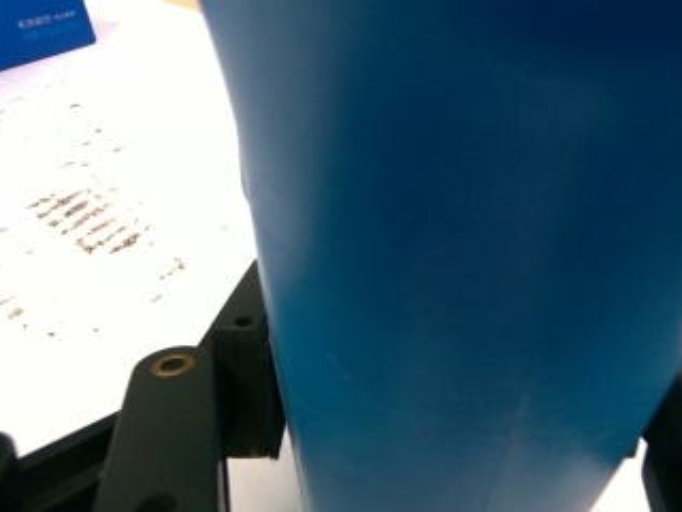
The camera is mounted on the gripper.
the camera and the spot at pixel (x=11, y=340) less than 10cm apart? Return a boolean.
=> false
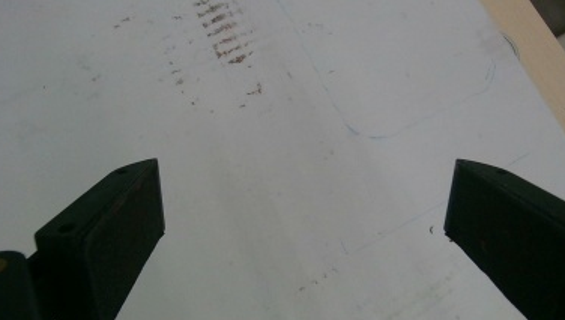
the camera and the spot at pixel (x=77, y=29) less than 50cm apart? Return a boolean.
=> true
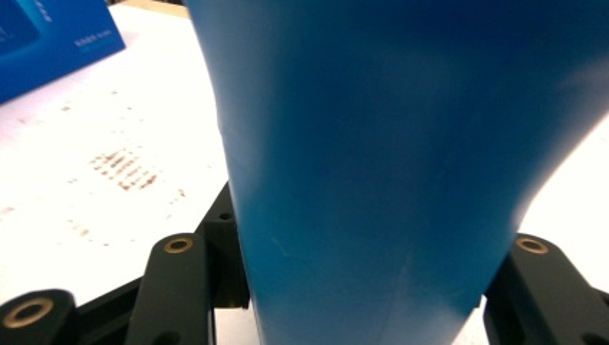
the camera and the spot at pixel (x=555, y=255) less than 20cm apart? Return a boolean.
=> true
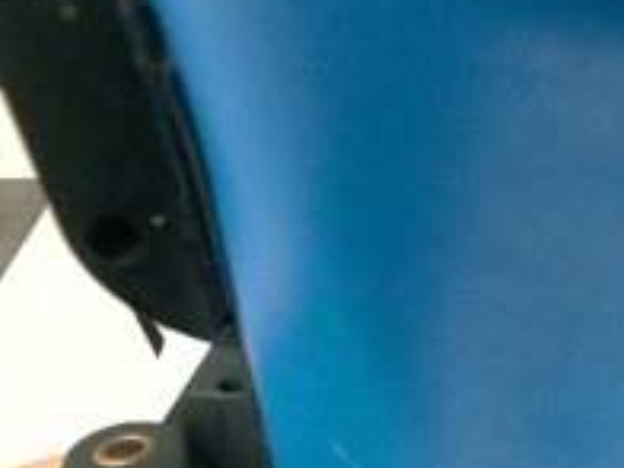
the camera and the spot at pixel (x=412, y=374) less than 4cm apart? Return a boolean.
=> false
